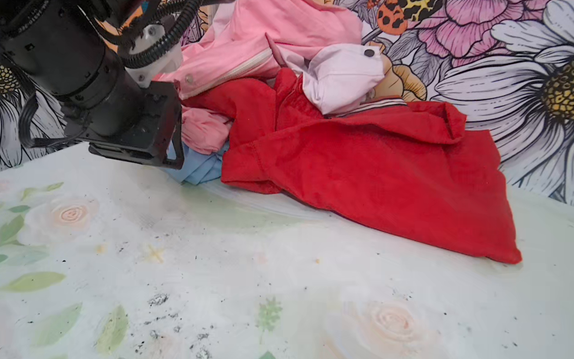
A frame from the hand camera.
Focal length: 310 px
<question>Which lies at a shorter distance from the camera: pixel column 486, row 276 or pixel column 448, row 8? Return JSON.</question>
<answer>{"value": "pixel column 486, row 276"}</answer>
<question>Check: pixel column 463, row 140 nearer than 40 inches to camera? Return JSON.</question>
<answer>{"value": true}</answer>
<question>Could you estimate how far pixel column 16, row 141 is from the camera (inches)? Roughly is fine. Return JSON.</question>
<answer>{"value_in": 18}</answer>
